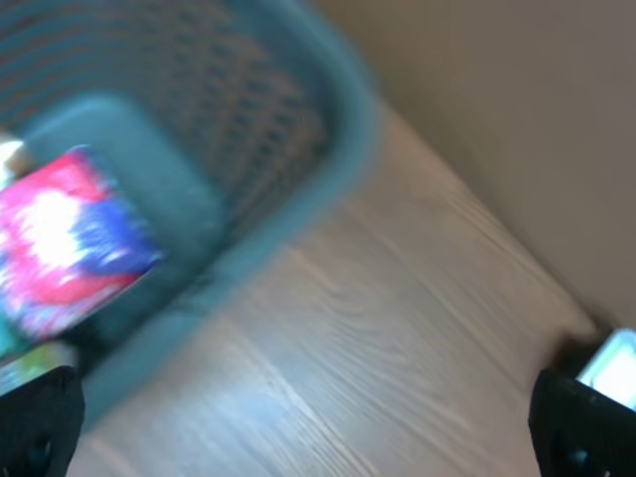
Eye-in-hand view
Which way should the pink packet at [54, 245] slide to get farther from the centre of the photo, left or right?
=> left
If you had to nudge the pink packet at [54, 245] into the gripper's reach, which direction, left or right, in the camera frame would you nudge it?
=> right
